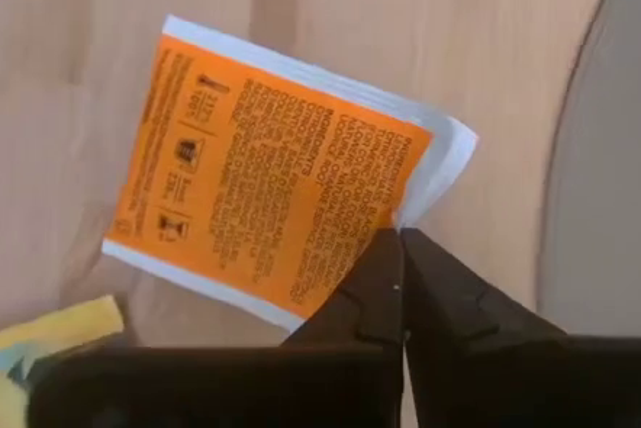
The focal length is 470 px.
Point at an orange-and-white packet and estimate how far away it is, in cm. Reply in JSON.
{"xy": [290, 160], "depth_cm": 11.2}
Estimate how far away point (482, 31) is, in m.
0.144
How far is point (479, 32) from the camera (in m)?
0.144
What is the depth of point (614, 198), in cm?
14.3
